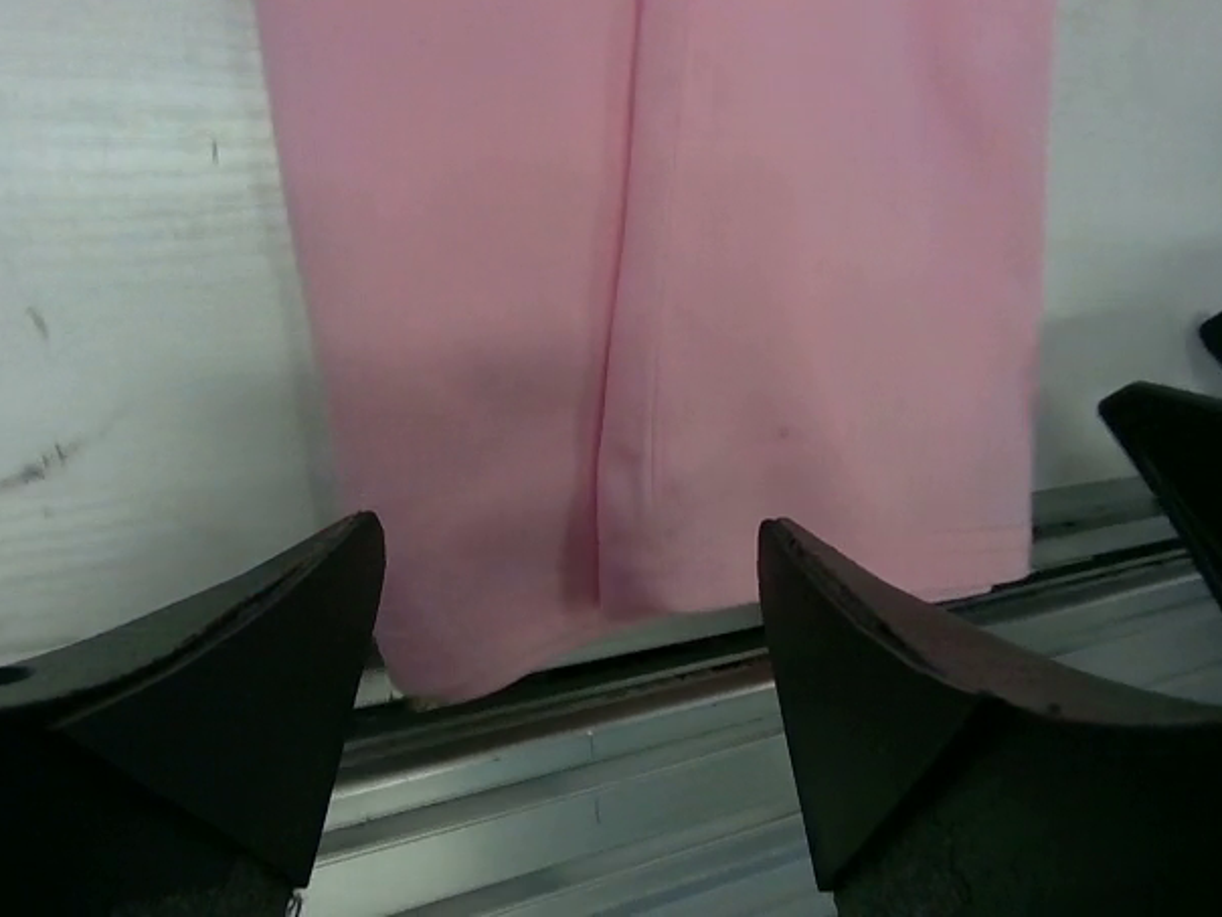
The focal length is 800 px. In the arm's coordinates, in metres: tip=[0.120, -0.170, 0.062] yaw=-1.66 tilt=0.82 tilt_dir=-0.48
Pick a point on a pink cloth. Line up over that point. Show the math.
Pink cloth: pixel (668, 227)
Going straight down, the gripper lands at: (508, 487)
Error right in the picture ≈ 0.040 m
Error up in the picture ≈ 0.062 m
Picture right, in the arm's axes = (cos(yaw), sin(yaw)) = (cos(-1.66), sin(-1.66)) = (-0.089, -0.996)
Picture up, in the arm's axes = (-sin(yaw), cos(yaw)) = (0.996, -0.089)
Move = error right × picture right + error up × picture up = 0.040 × (-0.089, -0.996) + 0.062 × (0.996, -0.089) = (0.058, -0.045) m
Target = tip + move = (0.120, -0.170) + (0.058, -0.045) = (0.178, -0.215) m
Distance to move = √(0.058² + (-0.045)²) = 0.073 m
Lined up to begin with (within 0.02 m)? 0.073 ≥ 0.02, so no
